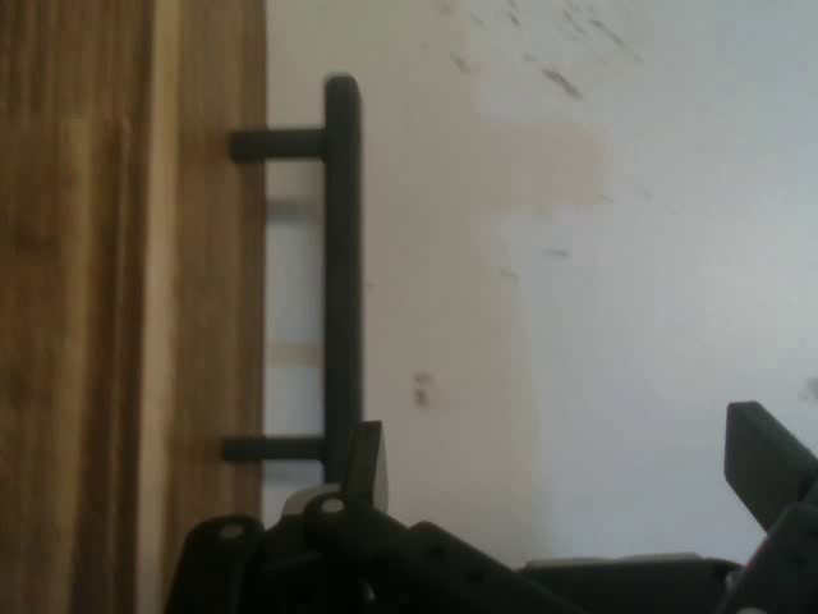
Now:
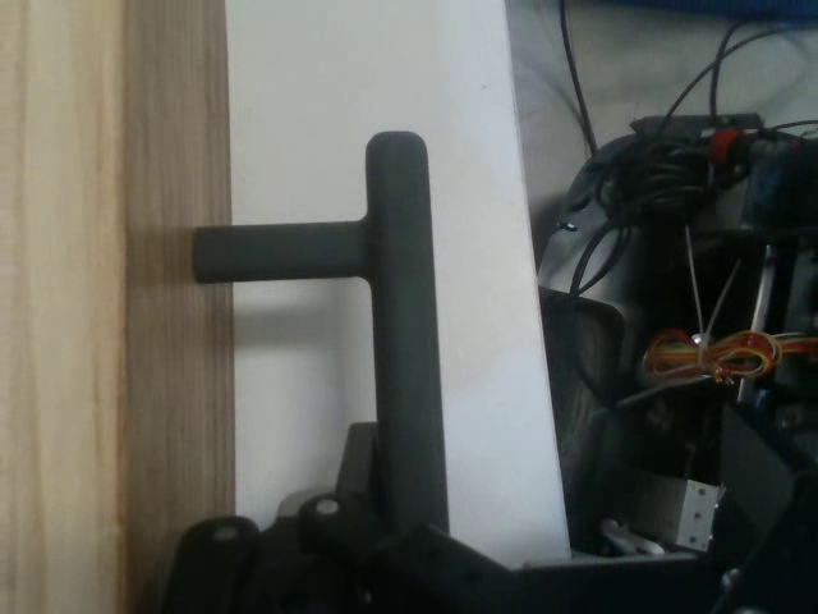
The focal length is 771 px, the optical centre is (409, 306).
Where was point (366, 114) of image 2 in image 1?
out of view
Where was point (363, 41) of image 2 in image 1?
out of view
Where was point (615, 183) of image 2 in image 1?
out of view
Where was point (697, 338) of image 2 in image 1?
out of view
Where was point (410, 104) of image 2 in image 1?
out of view
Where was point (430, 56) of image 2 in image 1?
out of view
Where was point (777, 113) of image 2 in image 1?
out of view
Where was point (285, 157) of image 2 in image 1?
out of view
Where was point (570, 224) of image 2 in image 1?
out of view
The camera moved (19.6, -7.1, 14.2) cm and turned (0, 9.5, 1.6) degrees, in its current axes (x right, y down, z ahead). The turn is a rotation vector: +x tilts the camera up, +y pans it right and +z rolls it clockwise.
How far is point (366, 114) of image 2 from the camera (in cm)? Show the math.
Same point in image 1: out of view, so can't triangulate
Depth ≈ 26.0 cm
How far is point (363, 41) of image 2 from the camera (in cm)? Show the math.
Same point in image 1: out of view, so can't triangulate
Depth ≈ 26.4 cm
